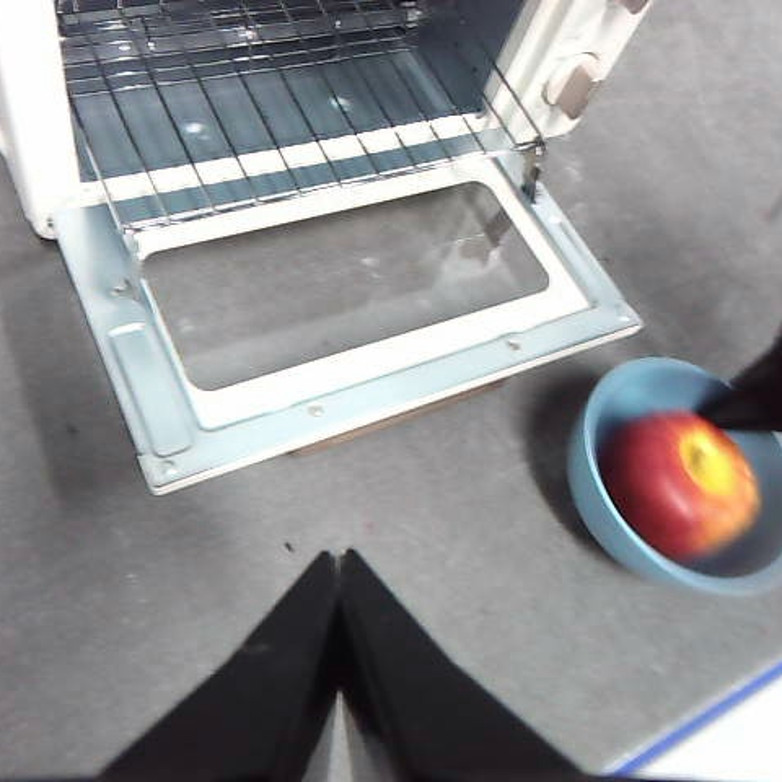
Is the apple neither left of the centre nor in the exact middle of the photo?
yes

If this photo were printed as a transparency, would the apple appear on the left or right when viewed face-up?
right

